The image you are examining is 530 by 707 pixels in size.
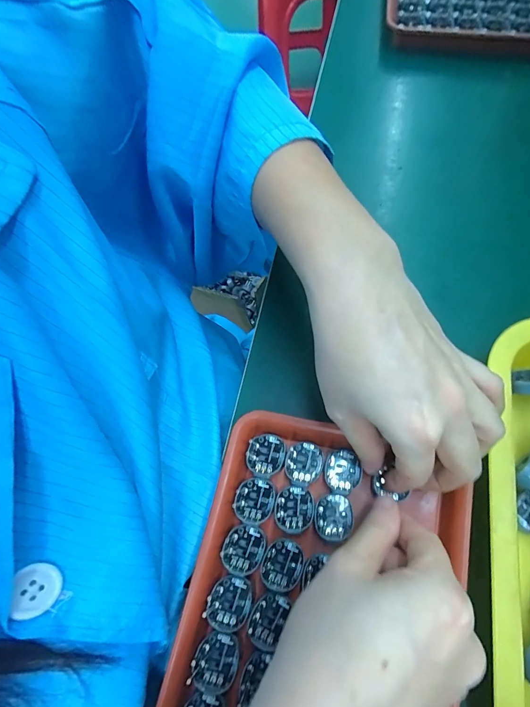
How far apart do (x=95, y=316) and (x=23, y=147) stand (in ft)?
0.212

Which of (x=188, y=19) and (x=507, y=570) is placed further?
(x=188, y=19)

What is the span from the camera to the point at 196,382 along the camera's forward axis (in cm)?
26.7

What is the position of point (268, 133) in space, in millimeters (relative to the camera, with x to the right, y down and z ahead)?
(6, -113, 197)

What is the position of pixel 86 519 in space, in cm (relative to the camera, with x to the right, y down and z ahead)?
(-7.8, 7.7, 16.0)

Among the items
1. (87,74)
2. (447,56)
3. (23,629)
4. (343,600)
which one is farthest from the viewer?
(447,56)

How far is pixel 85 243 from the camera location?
16.6 centimetres

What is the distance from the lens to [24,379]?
0.485 ft

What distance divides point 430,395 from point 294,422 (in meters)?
0.101

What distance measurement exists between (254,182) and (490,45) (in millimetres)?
375

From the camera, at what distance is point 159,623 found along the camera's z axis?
0.550ft

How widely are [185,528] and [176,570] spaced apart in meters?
0.024

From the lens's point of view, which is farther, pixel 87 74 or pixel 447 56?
pixel 447 56

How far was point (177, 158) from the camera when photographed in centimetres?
21.3

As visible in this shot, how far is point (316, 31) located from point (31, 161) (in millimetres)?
2012

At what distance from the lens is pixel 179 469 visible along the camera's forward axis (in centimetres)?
22.7

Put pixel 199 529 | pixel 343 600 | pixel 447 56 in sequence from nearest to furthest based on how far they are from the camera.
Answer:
pixel 343 600, pixel 199 529, pixel 447 56

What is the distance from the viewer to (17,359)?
146 millimetres

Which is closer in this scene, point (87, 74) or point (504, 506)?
point (504, 506)

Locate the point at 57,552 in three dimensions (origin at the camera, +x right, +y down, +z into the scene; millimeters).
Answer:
(-89, 90, 156)

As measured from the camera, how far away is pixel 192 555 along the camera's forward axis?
206mm

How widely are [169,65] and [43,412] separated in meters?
0.179

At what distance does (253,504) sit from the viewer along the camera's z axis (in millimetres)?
213
